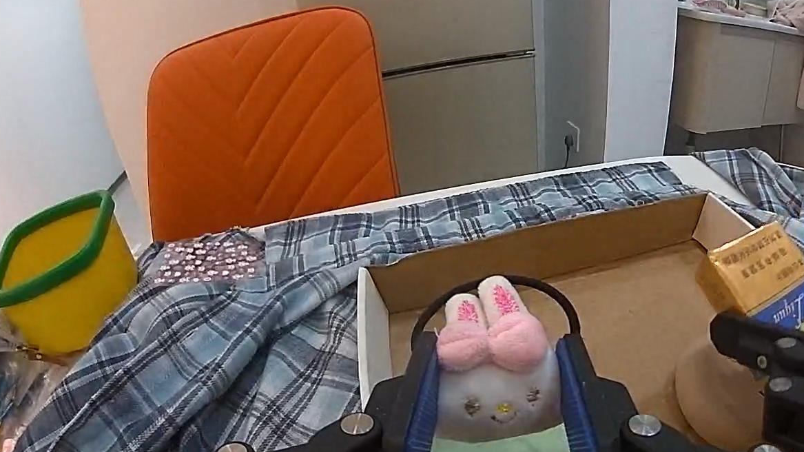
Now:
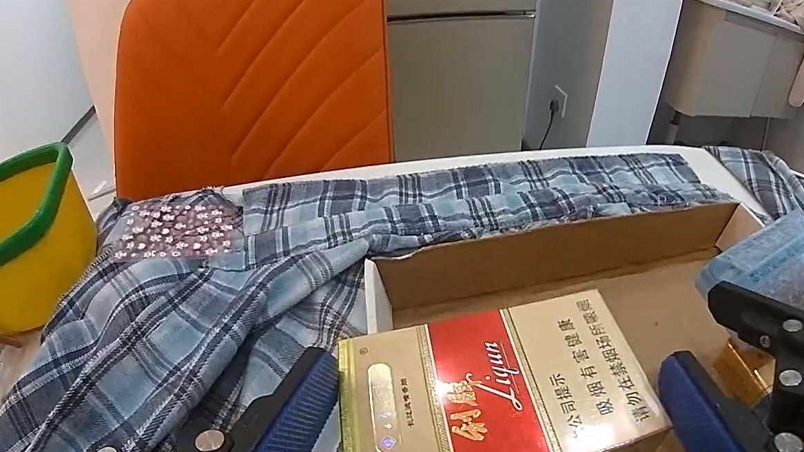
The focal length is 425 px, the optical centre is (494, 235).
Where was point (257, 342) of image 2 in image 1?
[274, 344]
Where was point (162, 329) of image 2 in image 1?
[195, 337]
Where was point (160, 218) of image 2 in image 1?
[193, 253]
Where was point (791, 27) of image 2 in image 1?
[788, 30]
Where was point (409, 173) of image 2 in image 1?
[409, 204]
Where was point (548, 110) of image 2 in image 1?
[563, 146]
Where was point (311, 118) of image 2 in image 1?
[323, 165]
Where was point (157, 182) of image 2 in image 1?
[190, 227]
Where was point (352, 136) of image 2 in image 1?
[360, 177]
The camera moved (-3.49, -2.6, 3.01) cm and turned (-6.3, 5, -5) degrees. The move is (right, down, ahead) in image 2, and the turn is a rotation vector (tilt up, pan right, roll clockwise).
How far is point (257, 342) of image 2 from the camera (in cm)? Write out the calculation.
Same point in image 1: (274, 344)
Lens distortion: too large to triangulate
Depth by eye ≈ 19.0 cm
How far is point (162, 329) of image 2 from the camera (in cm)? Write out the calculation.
Same point in image 1: (195, 337)
Lens distortion: too large to triangulate
Depth by eye ≈ 17.1 cm
